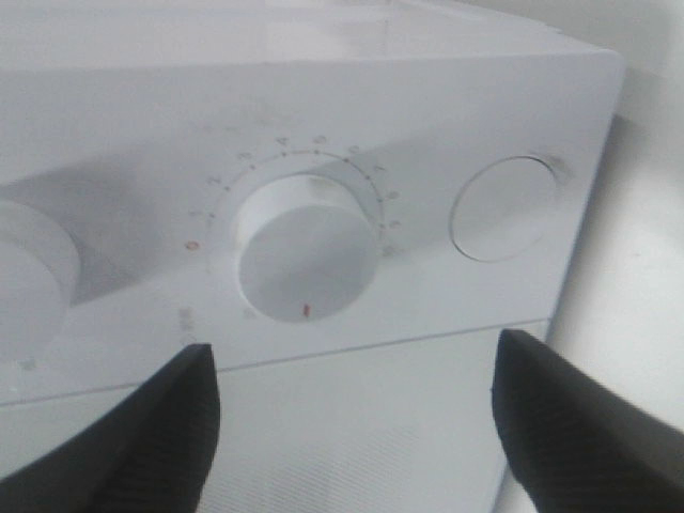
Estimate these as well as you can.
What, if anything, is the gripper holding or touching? The gripper does not appear to be holding anything.
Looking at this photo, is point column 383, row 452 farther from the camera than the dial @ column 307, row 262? Yes.
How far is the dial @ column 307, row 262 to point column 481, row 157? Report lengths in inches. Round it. 2
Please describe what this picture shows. The picture shows a white device with round knobs, one of them ringed by printed markings, and a flat circular feature on its front panel, with two dark gripper fingers at the bottom edge.
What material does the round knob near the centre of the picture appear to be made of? White plastic
